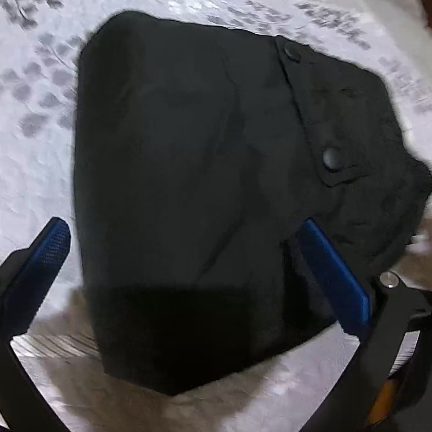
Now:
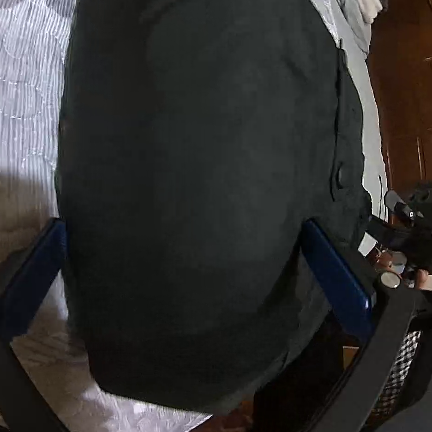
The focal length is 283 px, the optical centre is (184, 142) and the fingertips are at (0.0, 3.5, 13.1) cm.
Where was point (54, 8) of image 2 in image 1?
[64, 126]
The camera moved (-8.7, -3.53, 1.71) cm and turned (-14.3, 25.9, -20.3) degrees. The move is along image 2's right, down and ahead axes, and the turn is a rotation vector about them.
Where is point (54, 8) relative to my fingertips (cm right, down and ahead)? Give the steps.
Same point in image 1: (64, 126)
Lens distortion: significant, but it mostly cancels in the depth
With the camera's turn undone = (64, 126) rotated by (14.3, -25.9, 20.3) degrees = (-120, -62)
Parallax in x = -120 − 54 = -174 px
Pixels from centre = -120 − 184 = -304 px
Depth = (focal length × move right − pixels from centre × move ahead) ÷ parallax = (283 × (-8.7) − (-304) × 1.71) ÷ (-174) = (-2462.1 − (-519.84)) ÷ (-174) = -1942.26 ÷ (-174) = 11.2 cm
Right of the camera ≈ -6.2 cm
Down from the camera ≈ -6.3 cm
From the fingertips = (right, down, depth) − fingertips = (-6.2, -6.3, 11.2) − (0.0, 3.5, 13.1) = (-6.2, -9.8, -1.9) cm
If I closed now, would that point be between the fingertips? no
